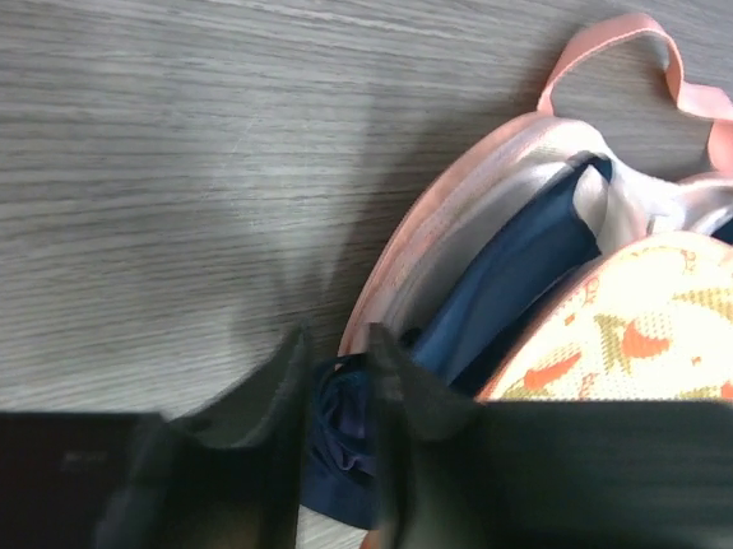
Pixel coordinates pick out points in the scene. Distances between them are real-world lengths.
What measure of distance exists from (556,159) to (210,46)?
125mm

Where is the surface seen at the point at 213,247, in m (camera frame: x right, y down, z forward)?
(-0.046, -0.008, 0.151)

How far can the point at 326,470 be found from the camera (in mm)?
172

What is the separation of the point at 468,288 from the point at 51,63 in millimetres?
125

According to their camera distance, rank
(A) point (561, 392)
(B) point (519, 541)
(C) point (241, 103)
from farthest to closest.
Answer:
(A) point (561, 392), (C) point (241, 103), (B) point (519, 541)

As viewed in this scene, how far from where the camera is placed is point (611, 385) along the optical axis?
199 millimetres

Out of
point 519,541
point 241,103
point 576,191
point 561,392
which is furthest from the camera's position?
point 561,392

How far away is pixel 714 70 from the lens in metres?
0.277

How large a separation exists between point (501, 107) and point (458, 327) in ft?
0.315

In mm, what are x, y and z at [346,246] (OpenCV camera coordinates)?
(-7, -10, 178)

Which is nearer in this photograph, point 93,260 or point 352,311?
point 93,260

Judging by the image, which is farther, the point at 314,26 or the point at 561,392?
the point at 561,392

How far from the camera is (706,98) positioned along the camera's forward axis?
0.890 feet

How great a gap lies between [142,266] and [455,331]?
0.095 meters

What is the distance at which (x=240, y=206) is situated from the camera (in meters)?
0.151

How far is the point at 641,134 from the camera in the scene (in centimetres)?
25.8

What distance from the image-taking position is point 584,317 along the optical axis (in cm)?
17.1

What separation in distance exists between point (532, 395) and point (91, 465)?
0.171 meters

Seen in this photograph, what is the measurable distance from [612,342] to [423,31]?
130mm

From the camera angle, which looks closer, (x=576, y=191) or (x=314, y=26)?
(x=314, y=26)

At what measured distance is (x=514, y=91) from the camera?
19.9 centimetres

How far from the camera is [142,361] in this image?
0.489 feet

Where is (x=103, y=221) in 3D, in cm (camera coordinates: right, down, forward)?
(-7.0, -1.4, 13.1)
